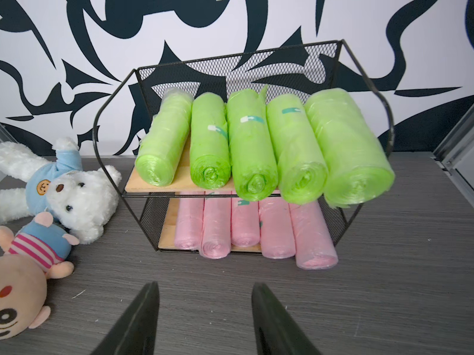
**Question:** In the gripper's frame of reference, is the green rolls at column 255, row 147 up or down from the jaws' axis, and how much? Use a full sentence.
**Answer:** In the gripper's frame, the green rolls at column 255, row 147 sits relative to its pointing line, up or down, at 2.7 cm up.

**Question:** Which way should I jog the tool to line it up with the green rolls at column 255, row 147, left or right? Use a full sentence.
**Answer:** In the photo, the green rolls at column 255, row 147 are found to the right of the gripper.

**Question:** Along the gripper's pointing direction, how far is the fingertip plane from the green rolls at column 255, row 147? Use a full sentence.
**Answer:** Along where the gripper points, the separation between its tips and the green rolls at column 255, row 147 is 12.3 cm.

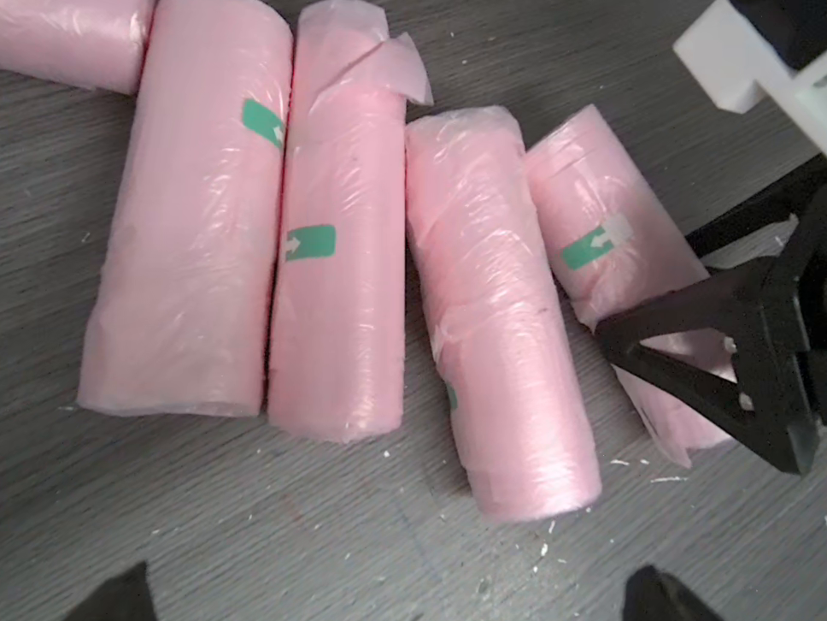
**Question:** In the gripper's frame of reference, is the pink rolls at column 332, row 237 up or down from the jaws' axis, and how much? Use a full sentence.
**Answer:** In the gripper's frame, the pink rolls at column 332, row 237 sits relative to its pointing line, up or down, at 1.6 cm up.

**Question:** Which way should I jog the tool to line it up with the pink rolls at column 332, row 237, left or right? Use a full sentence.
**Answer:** In the photo, the pink rolls at column 332, row 237 are found to the left of the gripper.

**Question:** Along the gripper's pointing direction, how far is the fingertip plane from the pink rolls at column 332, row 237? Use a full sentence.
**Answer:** Along where the gripper points, the separation between its tips and the pink rolls at column 332, row 237 is 11.4 cm.

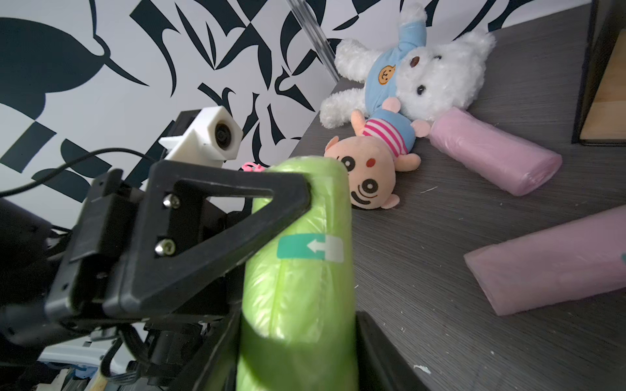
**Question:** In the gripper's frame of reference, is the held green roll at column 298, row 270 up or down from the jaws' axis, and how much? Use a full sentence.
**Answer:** In the gripper's frame, the held green roll at column 298, row 270 sits relative to its pointing line, up or down, at 2.5 cm up.

